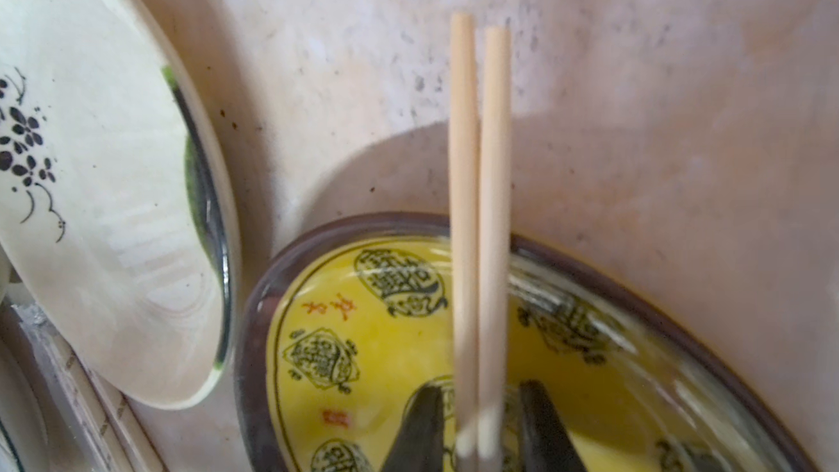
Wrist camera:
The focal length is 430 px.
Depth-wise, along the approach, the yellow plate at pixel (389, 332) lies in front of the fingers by 2 cm.
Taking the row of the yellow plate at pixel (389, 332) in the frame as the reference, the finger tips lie below it.
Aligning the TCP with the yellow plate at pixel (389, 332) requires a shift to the left.
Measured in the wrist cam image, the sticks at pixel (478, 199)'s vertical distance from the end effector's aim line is 5 cm up.
